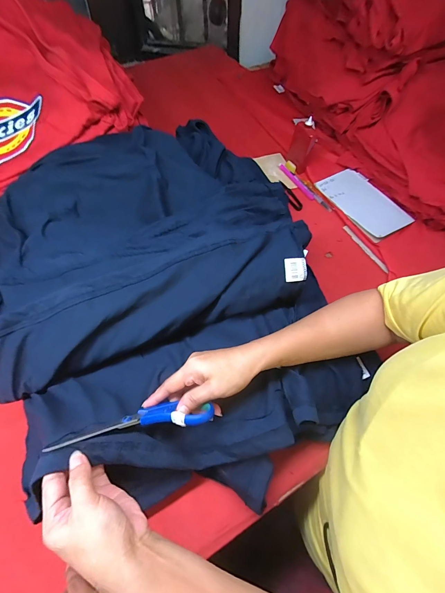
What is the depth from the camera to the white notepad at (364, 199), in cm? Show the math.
Edges: (330, 175), (396, 232)
Actual size across the line of sight: about 20.0 cm
Size in the image = sqrt((396 - 330)^2 + (232 - 175)^2) = 87 px
Focal length: about 270 px
Depth = focal length * actual size / size in the image = 270 * 20.0 / 87 = 62.1 cm
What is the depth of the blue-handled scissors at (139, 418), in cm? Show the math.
Edges: (41, 450), (212, 419)
Actual size across the line of sight: about 19.8 cm
Size in the image = sqrt((212 - 41)^2 + (450 - 419)^2) = 174 px
Depth = focal length * actual size / size in the image = 270 * 19.8 / 174 = 30.7 cm
